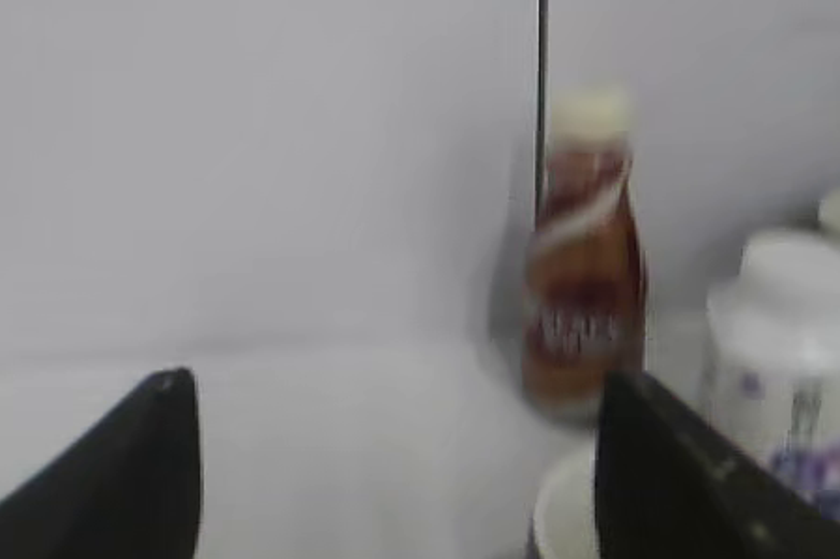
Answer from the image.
Suppose a toss meant for the brown drink bottle at pixel [582, 262] hit the milk bottle at pixel [794, 371] instead. Did it go wide to the left or right of the target, as seen by the camera?
right
If the robot exchanged the positions of the milk bottle at pixel [794, 371] and the brown drink bottle at pixel [582, 262], would the milk bottle at pixel [794, 371] appear on the right or left of the brown drink bottle at pixel [582, 262]?
left
